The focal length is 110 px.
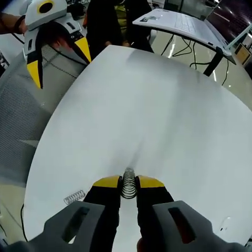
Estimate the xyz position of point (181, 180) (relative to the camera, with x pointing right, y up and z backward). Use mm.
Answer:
(115, -112, -190)

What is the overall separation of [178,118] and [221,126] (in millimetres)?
152

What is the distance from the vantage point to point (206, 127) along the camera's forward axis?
0.230 m

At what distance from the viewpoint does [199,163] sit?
201mm

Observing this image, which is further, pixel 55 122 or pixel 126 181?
pixel 55 122

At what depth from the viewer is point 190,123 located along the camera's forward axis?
23.4 cm

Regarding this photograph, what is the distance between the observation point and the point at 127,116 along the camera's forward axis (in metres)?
0.239

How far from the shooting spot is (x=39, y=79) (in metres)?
0.117

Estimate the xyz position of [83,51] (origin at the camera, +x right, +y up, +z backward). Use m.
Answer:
(-0.066, 0.117, -0.136)

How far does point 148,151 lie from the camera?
0.214m

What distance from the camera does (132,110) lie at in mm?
244

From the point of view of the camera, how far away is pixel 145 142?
0.220 m

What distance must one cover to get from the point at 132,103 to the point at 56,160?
0.216 metres

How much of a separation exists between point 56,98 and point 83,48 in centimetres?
19.9

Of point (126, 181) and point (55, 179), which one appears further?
point (55, 179)

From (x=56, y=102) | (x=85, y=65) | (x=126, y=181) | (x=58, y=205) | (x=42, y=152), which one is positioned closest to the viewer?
(x=126, y=181)

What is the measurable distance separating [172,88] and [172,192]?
254mm
